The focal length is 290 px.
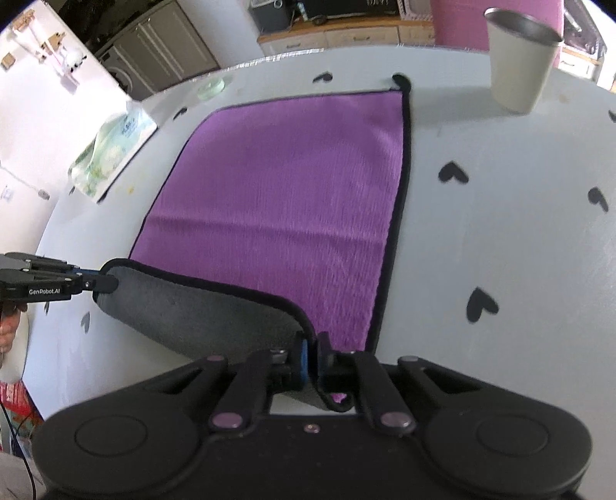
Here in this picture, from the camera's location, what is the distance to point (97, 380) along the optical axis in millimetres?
254

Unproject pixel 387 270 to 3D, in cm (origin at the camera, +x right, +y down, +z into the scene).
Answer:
(5.3, 0.3, 20.2)

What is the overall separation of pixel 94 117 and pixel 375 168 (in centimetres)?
126.0

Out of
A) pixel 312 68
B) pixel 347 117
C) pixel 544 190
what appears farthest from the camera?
pixel 312 68

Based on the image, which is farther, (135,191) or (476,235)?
(135,191)

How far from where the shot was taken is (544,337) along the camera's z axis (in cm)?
15.0

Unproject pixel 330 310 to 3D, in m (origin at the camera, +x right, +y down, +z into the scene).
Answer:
(0.012, 0.031, 0.204)

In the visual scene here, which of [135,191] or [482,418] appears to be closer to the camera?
[482,418]

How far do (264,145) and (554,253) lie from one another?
298 mm

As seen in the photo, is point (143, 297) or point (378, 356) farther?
point (143, 297)

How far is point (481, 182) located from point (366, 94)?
16.4cm

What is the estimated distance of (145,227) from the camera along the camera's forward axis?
1.004 ft

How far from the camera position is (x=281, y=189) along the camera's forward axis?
25.8cm

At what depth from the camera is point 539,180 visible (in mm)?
189

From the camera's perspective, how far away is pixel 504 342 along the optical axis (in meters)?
0.161

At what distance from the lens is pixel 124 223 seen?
33.4 centimetres

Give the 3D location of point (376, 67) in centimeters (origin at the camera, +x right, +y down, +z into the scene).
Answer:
(8.1, -26.0, 30.0)

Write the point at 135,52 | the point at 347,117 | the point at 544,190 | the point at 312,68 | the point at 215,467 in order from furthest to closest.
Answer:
the point at 135,52, the point at 312,68, the point at 347,117, the point at 544,190, the point at 215,467

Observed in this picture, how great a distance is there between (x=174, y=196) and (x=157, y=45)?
2.507m

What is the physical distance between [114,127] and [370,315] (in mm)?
493

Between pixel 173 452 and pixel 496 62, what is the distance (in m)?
0.350

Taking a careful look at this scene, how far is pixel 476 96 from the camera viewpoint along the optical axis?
0.789ft

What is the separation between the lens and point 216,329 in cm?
17.1
